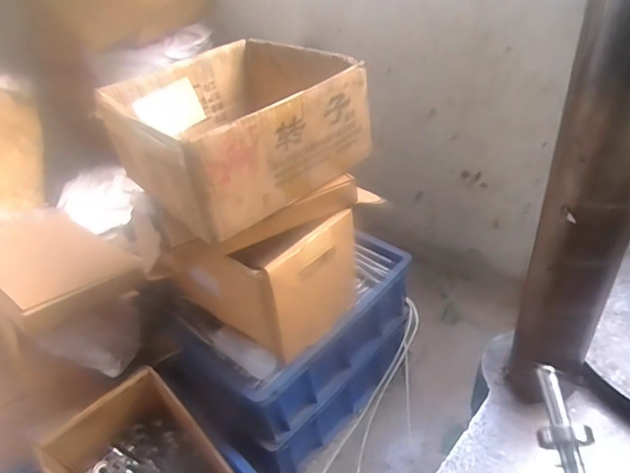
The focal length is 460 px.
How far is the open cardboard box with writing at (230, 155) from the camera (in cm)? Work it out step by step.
Opposite edges: (119, 159), (366, 73)
Physical span ≈ 38.4 cm
Span in pixels = √((366 − 119)² + (159 − 73)²) = 262 px
Distance from the camera = focal length × physical span ÷ span in pixels = 460 × 38.4 ÷ 262 = 67.4 cm
